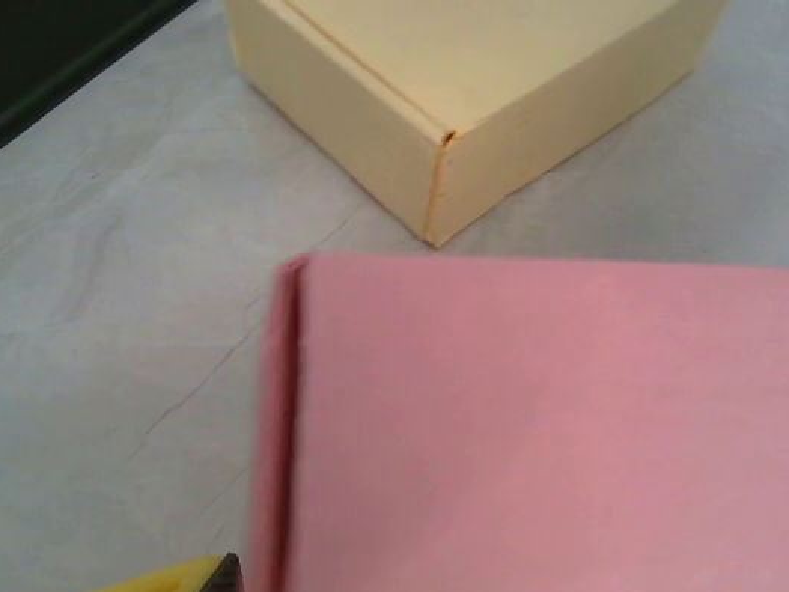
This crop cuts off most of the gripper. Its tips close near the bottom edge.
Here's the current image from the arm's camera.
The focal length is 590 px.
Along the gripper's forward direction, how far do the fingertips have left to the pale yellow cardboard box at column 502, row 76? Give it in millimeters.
116
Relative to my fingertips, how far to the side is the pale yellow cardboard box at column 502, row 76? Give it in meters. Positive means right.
0.036
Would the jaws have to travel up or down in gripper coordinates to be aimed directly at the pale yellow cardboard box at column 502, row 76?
up
